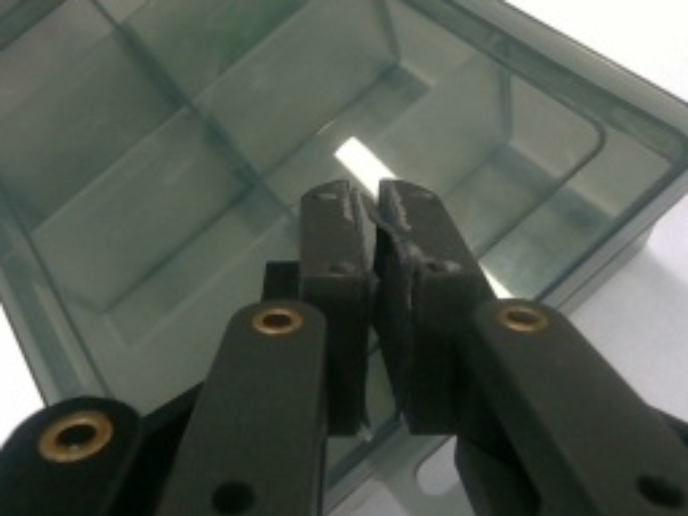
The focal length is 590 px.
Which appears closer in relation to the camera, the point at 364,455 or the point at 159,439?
the point at 159,439

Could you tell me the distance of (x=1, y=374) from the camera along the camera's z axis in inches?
7.15

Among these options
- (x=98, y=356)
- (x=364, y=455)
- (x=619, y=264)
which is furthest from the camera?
(x=98, y=356)

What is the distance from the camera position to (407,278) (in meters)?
0.082

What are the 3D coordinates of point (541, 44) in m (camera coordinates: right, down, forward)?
(0.045, -0.049, 0.134)

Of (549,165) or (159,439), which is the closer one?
(159,439)

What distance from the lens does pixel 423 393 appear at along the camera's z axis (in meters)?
0.081

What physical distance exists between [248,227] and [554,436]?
137mm

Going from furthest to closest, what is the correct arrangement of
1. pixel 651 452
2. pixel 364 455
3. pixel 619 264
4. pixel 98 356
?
pixel 98 356 > pixel 619 264 > pixel 364 455 > pixel 651 452

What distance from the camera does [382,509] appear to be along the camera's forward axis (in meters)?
0.139

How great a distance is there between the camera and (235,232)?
181 millimetres

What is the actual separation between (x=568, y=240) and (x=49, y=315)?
134mm

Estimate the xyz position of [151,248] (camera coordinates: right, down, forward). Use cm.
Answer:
(-5.9, -0.3, 17.8)

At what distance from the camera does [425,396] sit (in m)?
0.081

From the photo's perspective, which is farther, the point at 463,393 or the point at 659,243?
the point at 659,243

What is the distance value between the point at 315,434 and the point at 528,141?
0.423 ft

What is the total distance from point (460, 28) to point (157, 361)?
0.407 feet

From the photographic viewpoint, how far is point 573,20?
0.180 meters

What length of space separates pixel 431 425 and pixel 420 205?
0.037m

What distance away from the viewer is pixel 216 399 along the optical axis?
6.0 centimetres

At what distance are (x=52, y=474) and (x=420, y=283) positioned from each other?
0.048 meters

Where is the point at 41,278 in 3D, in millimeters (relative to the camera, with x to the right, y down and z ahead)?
(-83, 6, 156)

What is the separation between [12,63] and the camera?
20.3 cm
